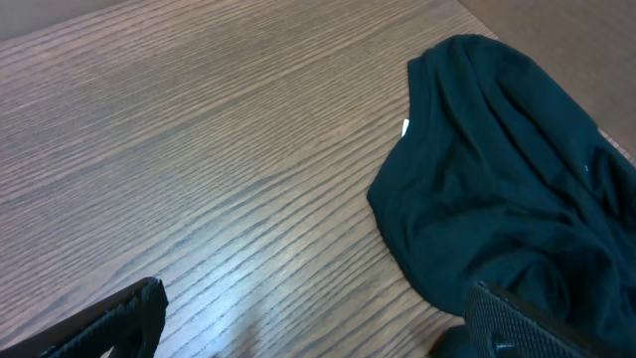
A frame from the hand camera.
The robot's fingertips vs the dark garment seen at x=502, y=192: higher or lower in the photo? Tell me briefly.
In the photo, the robot's fingertips appear lower than the dark garment seen at x=502, y=192.
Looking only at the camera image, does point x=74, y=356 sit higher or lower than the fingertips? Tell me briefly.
Point x=74, y=356 is lower in the camera image.
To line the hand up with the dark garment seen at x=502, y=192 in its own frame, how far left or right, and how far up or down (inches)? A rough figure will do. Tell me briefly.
Move 6 inches to the right and 2 inches down.
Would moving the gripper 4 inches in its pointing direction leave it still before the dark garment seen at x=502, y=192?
Yep.
